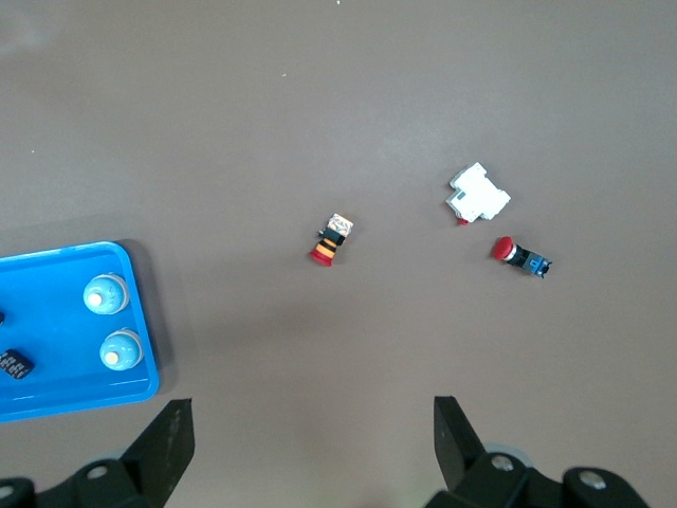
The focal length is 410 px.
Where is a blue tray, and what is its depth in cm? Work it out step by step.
Location: (50, 327)
Edges: (56, 249), (81, 409)
Apparent size = √((81 - 56)² + (409 - 249)²) = 162 px
Physical size ≈ 26.4 cm
Distance from the camera = focal length × physical size / apparent size = 410 × 26.4 / 162 = 66.8 cm
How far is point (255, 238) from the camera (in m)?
0.640
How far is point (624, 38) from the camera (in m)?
0.583
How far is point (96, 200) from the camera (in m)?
0.636
